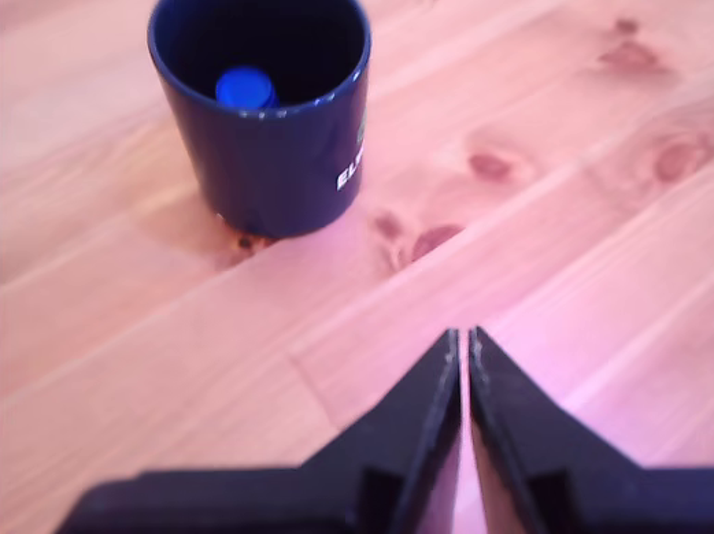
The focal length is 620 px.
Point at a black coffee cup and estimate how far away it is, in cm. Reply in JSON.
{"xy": [258, 40], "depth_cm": 28.3}
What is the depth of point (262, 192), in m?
0.260
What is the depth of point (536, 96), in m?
0.364
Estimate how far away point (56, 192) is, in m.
0.293
